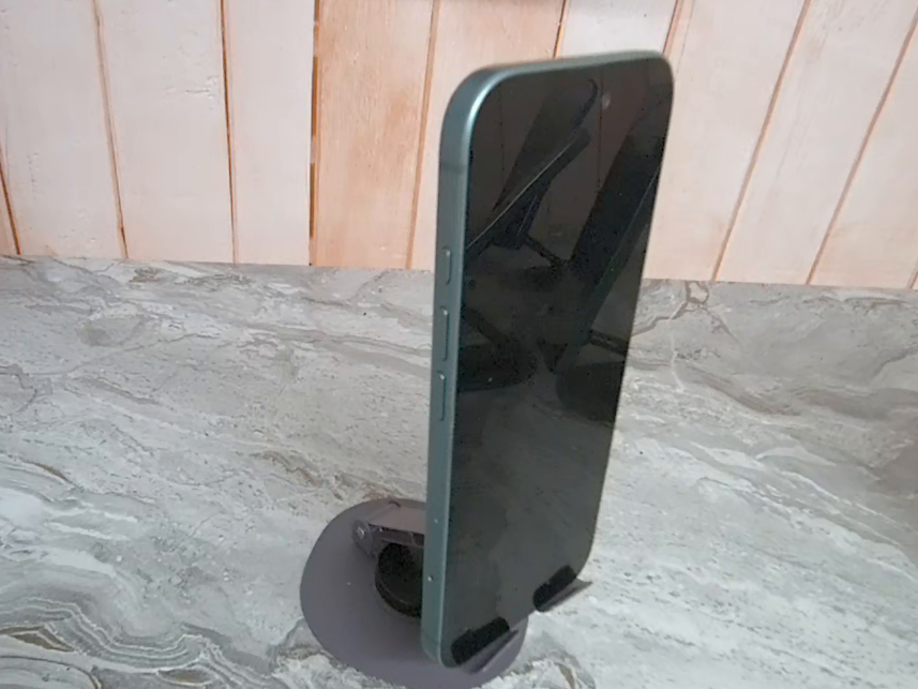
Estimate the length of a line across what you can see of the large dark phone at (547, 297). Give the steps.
Actual size ~ 14.3 cm
Edge pixels: (532, 611), (559, 62)
Size in the image = sqrt((559 - 532)**2 + (611 - 62)**2) = 550 px
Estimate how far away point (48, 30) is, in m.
0.397
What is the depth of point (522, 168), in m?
0.148
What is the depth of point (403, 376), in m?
0.373
